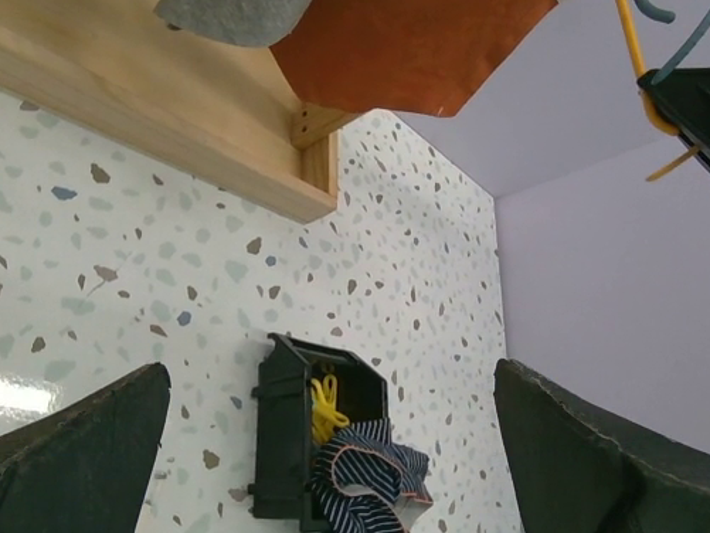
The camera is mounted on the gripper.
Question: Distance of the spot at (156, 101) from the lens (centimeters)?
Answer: 54.2

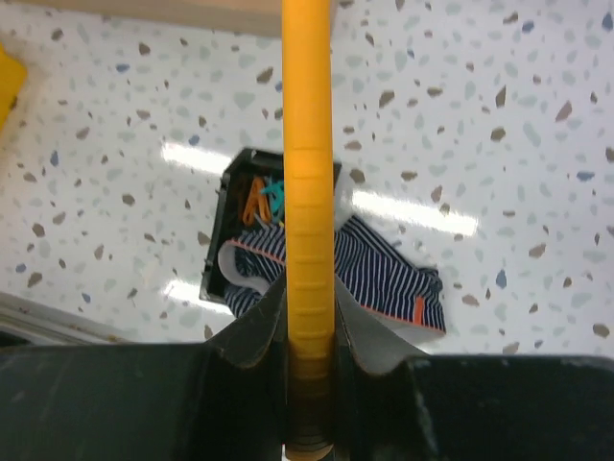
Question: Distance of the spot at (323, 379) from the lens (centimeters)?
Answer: 9.0

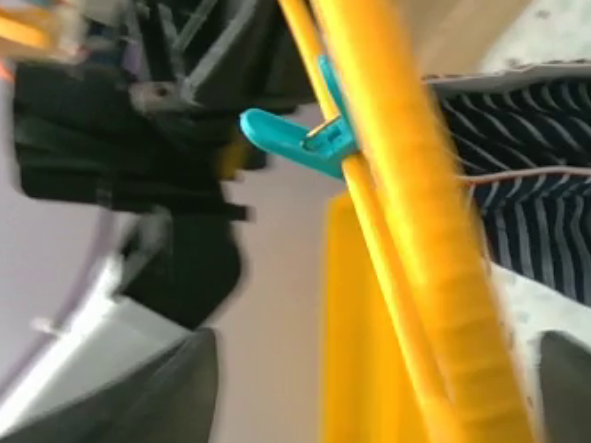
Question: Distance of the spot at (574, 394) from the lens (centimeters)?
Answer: 11.3

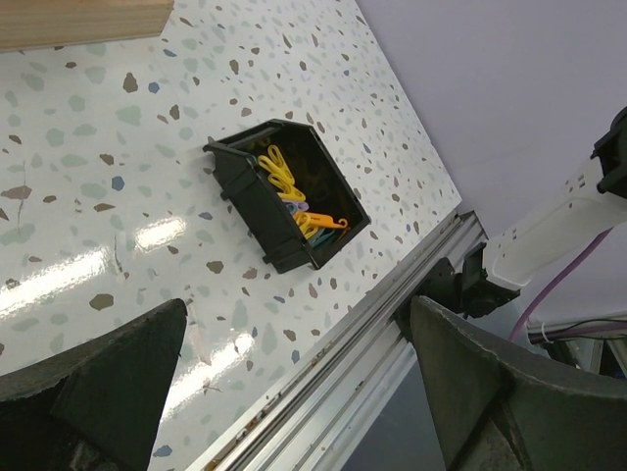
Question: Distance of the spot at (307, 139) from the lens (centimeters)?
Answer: 47.3

